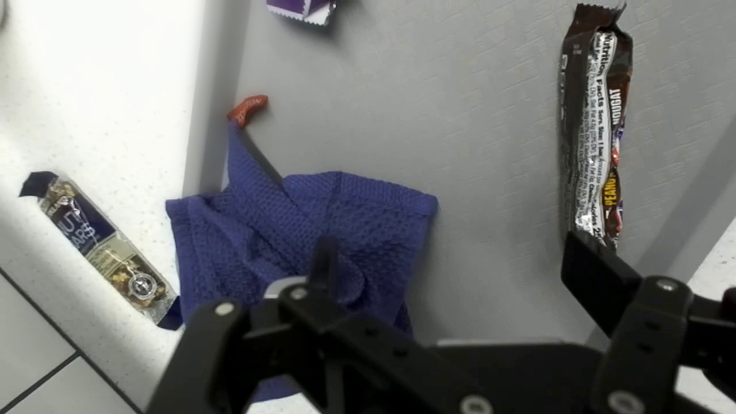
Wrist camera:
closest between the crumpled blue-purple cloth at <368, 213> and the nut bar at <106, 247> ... crumpled blue-purple cloth
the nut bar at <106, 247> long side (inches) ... 6
